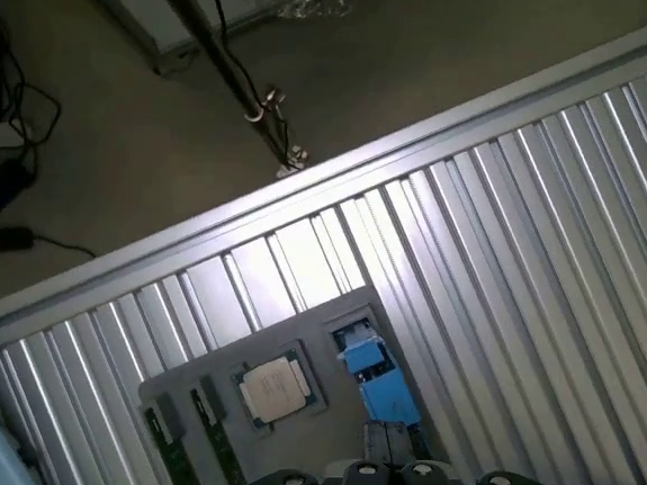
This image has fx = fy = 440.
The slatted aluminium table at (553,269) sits 36.2 cm from the camera.
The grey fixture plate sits 35.3 cm from the camera.
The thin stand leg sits 45.2 cm from the camera.
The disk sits 20.2 cm from the camera.
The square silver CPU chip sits 33.7 cm from the camera.
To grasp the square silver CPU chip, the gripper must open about 4.8 cm.
